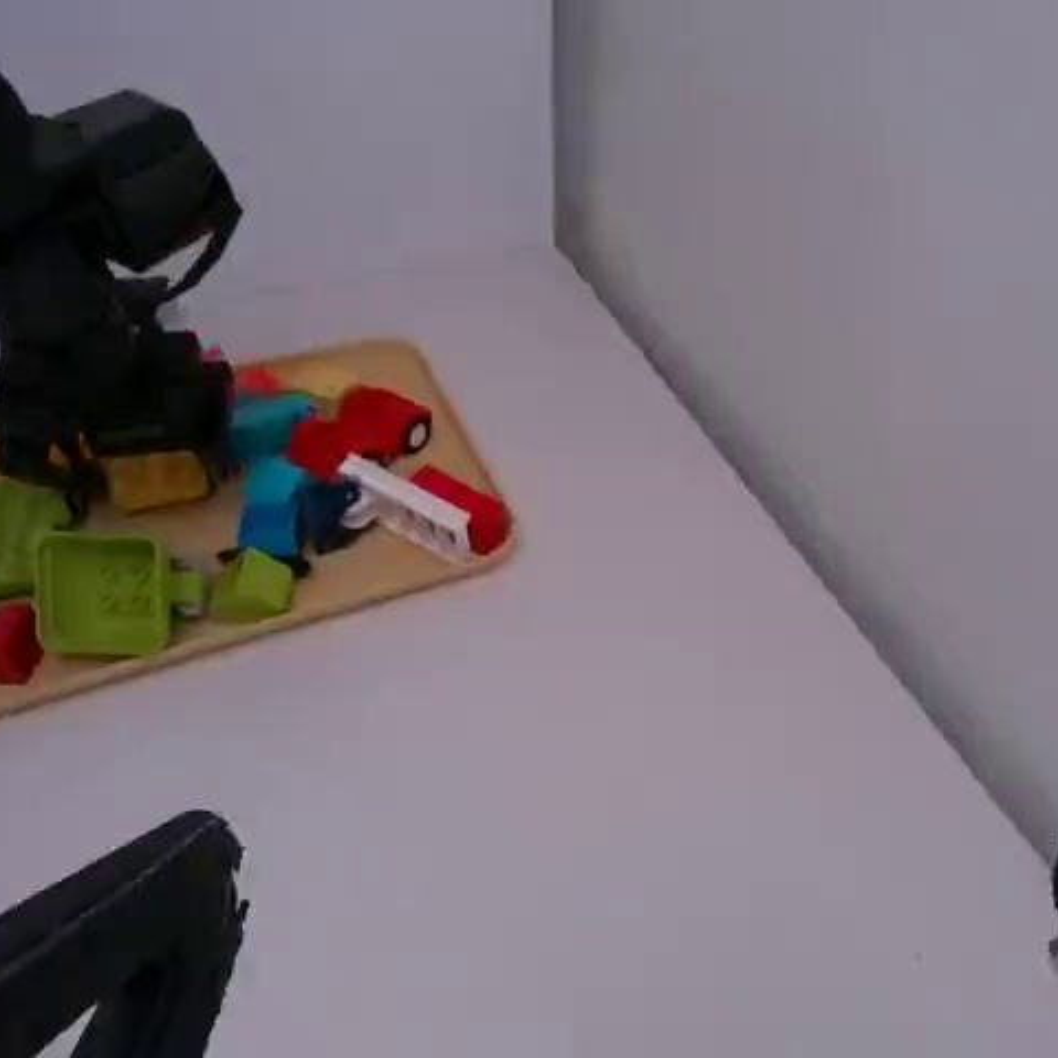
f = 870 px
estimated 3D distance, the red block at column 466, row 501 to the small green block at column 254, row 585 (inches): 5.1
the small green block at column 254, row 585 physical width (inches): 1.7
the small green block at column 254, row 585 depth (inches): 19.2
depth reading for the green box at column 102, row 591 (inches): 18.6
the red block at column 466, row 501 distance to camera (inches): 21.1
